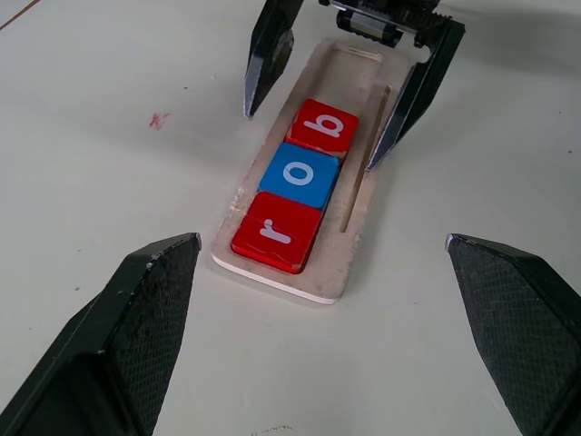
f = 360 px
### how far away is the point at 330,325 from the camera in this shot
Approximately 5.8 inches.

### If you measured from the camera, would the point at 348,68 or the wooden tray located at 359,195 be closer?
The wooden tray located at 359,195.

### the depth at the point at 504,248?
Approximately 3.2 inches.

### how far away is the point at 36,272 from the camera in this shot
Approximately 5.8 inches.

